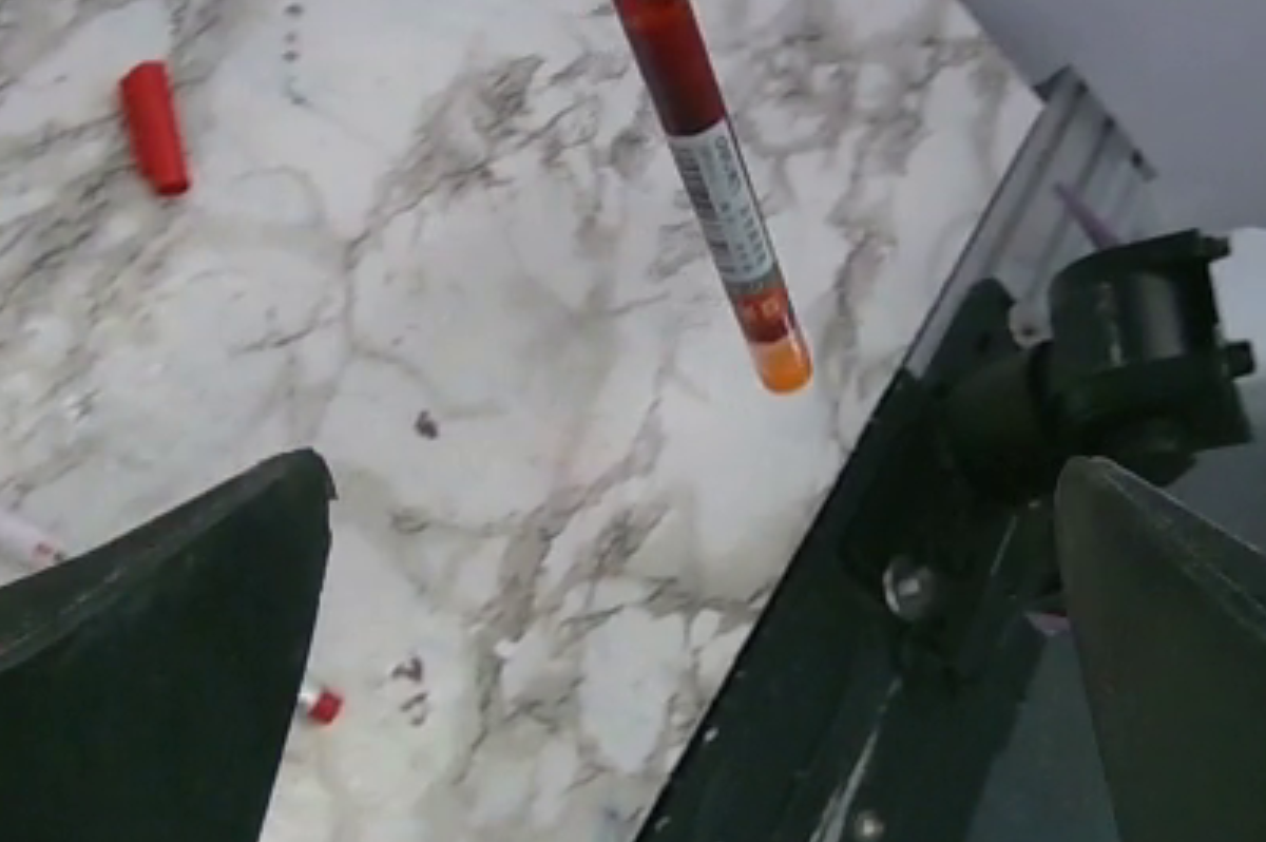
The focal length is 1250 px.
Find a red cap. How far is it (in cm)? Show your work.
Pixel: (144, 93)
Edges: (139, 63), (165, 194)
Size in pixels = sqrt((165 - 139)**2 + (194 - 63)**2) = 134 px
Physical size ~ 4.3 cm
Distance from the camera = focal length * physical size / size in pixels = 1250 * 4.3 / 134 = 40.1 cm
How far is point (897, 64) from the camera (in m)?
0.667
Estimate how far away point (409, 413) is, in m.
0.407
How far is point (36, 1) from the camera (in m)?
0.377
